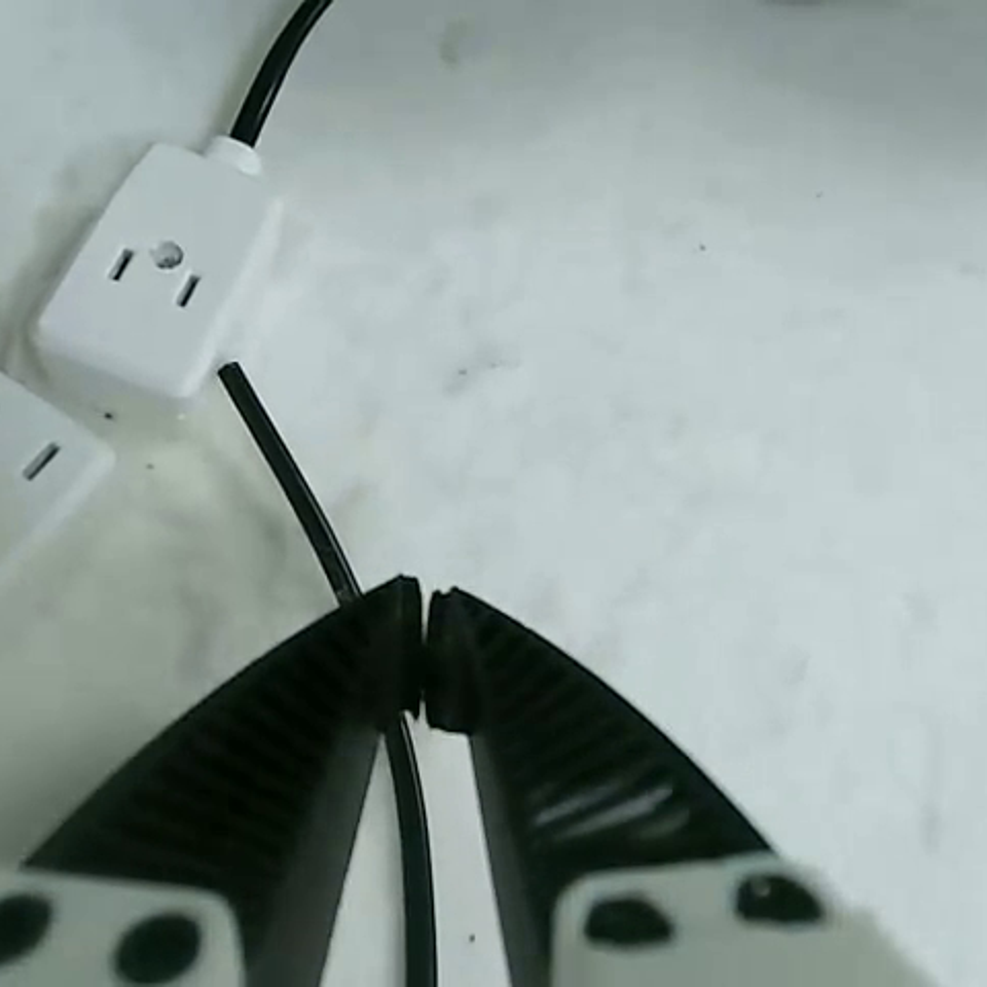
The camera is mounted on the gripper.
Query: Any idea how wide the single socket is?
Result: The single socket: about 3.1 centimetres.
